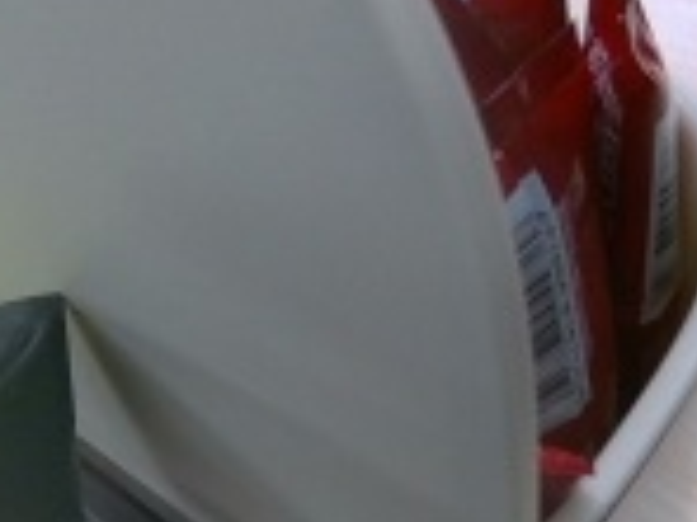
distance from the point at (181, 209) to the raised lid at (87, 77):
1.3 cm.
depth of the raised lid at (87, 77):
8.3 cm.
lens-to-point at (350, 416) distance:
8.3 cm.
